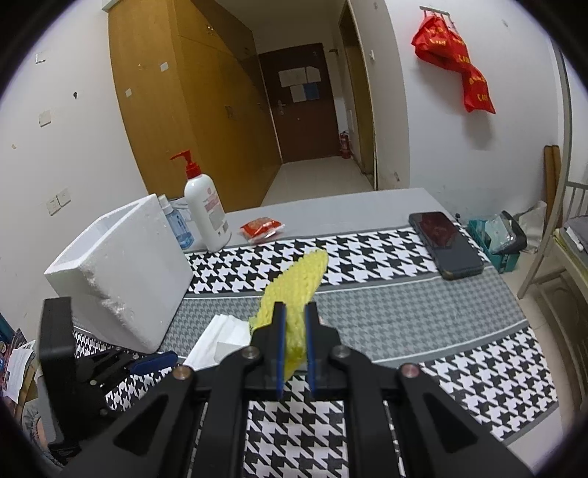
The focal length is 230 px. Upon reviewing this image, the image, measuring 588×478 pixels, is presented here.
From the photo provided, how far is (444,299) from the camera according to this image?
230 mm

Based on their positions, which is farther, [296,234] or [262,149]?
[262,149]

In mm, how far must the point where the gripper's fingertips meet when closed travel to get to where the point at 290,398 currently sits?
118

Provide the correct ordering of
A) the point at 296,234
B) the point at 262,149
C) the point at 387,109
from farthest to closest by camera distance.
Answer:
the point at 262,149, the point at 387,109, the point at 296,234

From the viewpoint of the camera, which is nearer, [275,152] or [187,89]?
[187,89]

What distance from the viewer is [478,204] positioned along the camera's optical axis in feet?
3.747

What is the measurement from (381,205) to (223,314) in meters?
0.367

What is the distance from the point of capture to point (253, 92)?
2381mm

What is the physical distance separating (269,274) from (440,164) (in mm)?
1271

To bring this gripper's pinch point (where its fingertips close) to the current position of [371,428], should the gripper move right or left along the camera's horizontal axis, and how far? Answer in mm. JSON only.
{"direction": "right", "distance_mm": 19}

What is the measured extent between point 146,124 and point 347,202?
60.47 inches

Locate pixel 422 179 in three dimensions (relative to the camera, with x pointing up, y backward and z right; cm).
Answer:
(42.0, -113.4, 75.5)

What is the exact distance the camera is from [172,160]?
130.8 centimetres

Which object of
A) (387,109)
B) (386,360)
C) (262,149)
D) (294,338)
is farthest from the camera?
(262,149)

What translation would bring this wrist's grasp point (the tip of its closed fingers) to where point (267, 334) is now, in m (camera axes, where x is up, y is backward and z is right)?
(0.001, 0.039, -0.013)

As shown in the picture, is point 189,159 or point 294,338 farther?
point 189,159

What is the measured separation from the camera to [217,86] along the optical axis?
1.446 metres

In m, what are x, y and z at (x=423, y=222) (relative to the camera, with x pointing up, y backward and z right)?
(0.048, -0.343, 0.223)

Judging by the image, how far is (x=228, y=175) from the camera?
5.611 feet

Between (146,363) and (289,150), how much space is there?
3.880 metres

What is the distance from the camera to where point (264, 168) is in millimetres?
2684

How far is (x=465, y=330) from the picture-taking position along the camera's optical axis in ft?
0.616

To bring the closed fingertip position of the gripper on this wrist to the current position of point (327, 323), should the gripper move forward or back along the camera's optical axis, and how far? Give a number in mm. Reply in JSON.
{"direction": "forward", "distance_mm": 119}

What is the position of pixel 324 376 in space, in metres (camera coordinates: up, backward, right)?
(-0.043, -0.068, 0.010)

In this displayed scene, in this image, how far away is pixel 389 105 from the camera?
1.168 metres

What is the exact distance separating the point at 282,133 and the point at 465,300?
12.495ft

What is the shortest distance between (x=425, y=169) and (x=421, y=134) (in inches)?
8.36
